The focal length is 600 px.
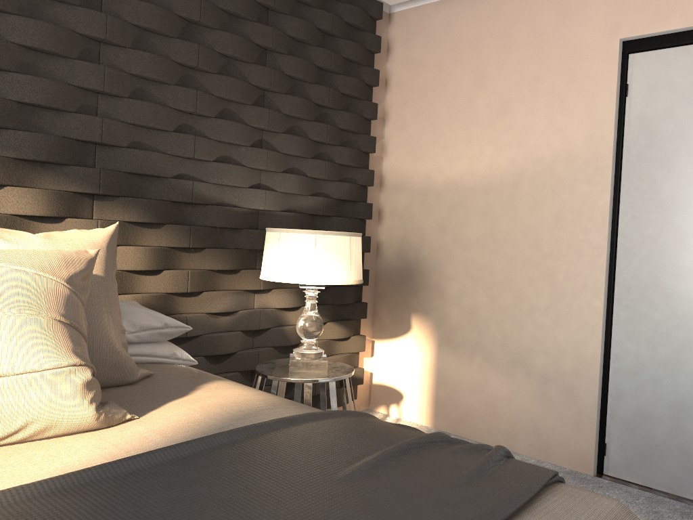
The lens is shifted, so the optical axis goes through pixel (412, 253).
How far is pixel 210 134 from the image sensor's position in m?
2.71

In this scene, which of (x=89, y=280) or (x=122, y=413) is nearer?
(x=122, y=413)

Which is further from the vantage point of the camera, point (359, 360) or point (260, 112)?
point (359, 360)

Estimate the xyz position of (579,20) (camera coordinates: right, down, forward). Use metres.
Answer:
(0.83, -1.16, 2.95)

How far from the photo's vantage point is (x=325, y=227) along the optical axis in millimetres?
3331

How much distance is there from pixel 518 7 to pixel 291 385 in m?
2.36

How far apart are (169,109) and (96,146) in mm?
345

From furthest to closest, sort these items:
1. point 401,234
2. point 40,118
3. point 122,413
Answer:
point 401,234 → point 40,118 → point 122,413

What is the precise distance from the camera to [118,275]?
2.41m

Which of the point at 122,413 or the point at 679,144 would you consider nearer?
the point at 122,413

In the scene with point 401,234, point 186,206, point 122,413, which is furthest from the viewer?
point 401,234

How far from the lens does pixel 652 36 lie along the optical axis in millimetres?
2768

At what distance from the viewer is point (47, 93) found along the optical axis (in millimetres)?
2150

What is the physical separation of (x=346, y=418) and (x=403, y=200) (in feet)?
7.42

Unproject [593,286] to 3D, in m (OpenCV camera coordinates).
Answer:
(0.88, 0.16, 2.89)

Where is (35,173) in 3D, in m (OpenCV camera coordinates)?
(-1.37, -0.29, 2.17)

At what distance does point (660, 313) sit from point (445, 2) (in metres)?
2.11

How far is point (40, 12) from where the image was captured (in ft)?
7.06

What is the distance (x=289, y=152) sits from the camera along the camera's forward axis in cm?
306

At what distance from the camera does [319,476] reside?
3.63 ft

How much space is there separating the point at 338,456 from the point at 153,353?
1113 millimetres

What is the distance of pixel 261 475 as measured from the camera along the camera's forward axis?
1.09m

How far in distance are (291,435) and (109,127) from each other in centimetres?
164
